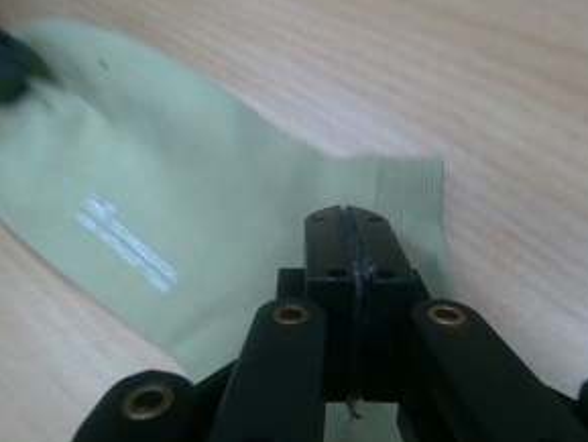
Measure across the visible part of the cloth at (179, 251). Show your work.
Actual span ~ 8.2 cm
Edges: (147, 335), (239, 99)
Span in the image = sqrt((239 - 147)**2 + (335 - 99)**2) = 253 px
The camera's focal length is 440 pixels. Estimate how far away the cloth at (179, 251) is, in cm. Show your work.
Depth = focal length * actual span / span in the image = 440 * 8.2 / 253 = 14.3 cm
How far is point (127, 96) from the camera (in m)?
0.150
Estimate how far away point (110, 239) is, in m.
0.138
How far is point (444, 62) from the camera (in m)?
0.151
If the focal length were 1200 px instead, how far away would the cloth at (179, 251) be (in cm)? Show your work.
Depth = focal length * actual span / span in the image = 1200 * 8.2 / 253 = 38.9 cm
